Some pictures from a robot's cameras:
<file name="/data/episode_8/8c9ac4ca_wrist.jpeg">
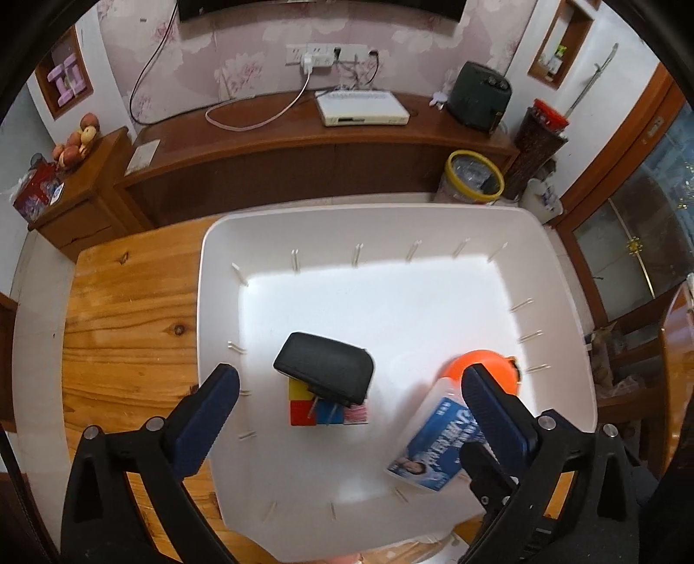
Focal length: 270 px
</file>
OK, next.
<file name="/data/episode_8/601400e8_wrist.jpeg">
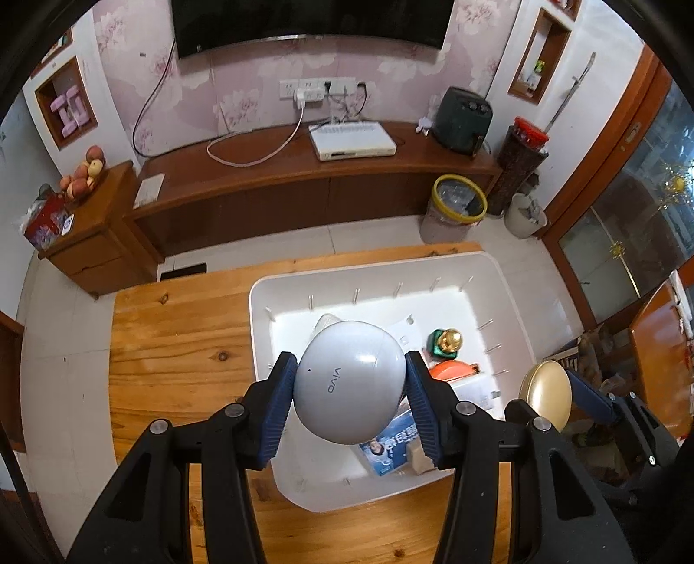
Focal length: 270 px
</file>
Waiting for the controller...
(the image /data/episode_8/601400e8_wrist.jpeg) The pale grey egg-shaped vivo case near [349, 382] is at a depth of 9.8 centimetres.
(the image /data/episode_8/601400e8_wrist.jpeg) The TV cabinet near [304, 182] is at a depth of 95.5 centimetres.
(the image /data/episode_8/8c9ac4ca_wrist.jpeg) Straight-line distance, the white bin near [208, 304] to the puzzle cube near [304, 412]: 9.8 centimetres.
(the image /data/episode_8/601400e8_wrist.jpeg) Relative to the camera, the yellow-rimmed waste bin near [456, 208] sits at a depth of 105.4 centimetres.
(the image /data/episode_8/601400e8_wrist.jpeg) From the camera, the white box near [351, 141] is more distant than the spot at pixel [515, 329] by 66.2 centimetres.
